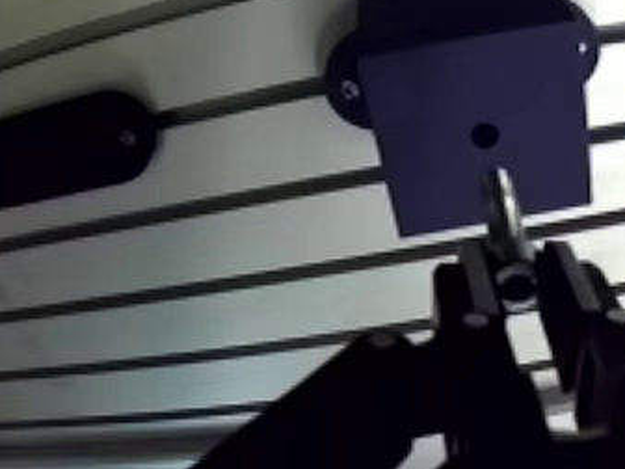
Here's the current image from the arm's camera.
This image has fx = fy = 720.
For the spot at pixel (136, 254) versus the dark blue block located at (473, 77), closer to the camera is the dark blue block located at (473, 77).
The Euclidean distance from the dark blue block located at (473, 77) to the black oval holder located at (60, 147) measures 19.6 centimetres.
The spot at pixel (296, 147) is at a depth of 32.9 centimetres.
